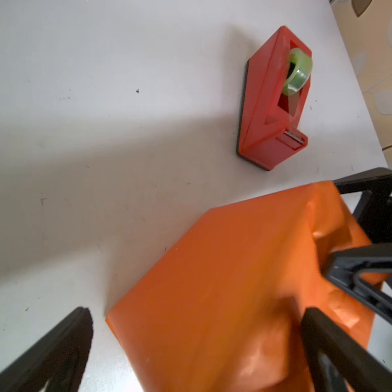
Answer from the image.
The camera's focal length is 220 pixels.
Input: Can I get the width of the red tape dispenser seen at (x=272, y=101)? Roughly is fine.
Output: 0.08 m wide.
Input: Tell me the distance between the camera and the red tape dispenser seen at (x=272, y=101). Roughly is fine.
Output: Estimated at 0.25 m.
